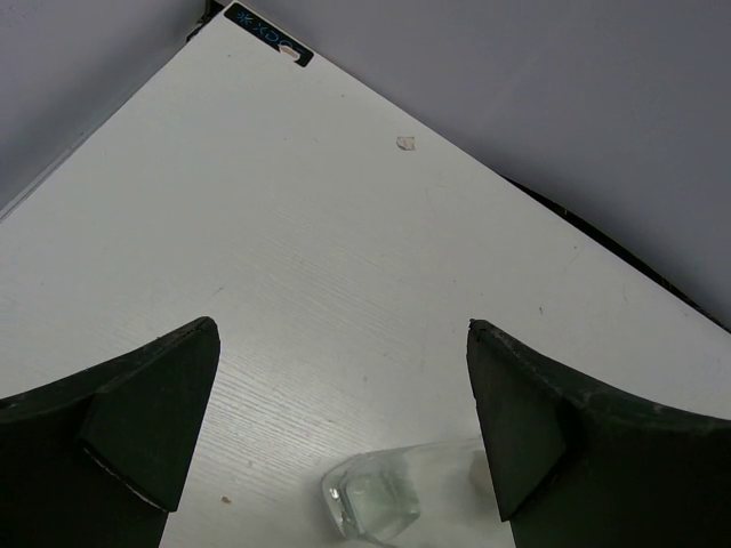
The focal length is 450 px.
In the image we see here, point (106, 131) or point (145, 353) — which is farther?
point (106, 131)

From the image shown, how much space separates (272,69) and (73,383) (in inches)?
19.96

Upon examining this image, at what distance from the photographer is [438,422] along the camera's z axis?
429mm

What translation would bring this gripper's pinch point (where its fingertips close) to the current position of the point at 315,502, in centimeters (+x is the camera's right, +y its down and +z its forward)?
(-2.7, 16.3, 20.6)

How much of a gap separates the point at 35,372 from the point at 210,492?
151mm

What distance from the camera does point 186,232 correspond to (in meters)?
0.40

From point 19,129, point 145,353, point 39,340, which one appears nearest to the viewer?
point 145,353

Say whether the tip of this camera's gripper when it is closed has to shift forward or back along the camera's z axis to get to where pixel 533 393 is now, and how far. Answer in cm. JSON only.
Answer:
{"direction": "back", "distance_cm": 5.7}

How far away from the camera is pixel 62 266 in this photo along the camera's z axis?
348 millimetres

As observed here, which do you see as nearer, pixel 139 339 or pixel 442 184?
pixel 139 339

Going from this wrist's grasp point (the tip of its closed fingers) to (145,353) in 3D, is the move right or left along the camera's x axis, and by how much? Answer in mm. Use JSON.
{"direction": "left", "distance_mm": 46}

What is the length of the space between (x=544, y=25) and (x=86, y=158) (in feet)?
1.57

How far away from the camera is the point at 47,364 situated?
1.045 feet

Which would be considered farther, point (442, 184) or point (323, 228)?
point (442, 184)

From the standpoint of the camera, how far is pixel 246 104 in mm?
484

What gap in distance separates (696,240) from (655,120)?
0.22m

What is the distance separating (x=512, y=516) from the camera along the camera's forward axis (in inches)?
4.14

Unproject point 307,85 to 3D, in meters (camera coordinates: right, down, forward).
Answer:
(-0.058, -0.231, 0.533)

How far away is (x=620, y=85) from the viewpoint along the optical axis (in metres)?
0.51

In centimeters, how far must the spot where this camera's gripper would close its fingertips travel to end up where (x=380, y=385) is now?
28.4

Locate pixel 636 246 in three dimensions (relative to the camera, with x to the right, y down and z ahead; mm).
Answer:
(434, -50, 689)

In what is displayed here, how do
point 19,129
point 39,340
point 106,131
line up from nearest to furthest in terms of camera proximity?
point 39,340 → point 19,129 → point 106,131

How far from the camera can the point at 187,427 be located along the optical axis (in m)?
0.12

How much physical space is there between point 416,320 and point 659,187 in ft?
1.33

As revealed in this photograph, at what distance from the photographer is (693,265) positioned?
677 millimetres

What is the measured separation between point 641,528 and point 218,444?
1.086 ft

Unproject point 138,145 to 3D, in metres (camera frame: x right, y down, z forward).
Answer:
(-0.203, -0.124, 0.415)
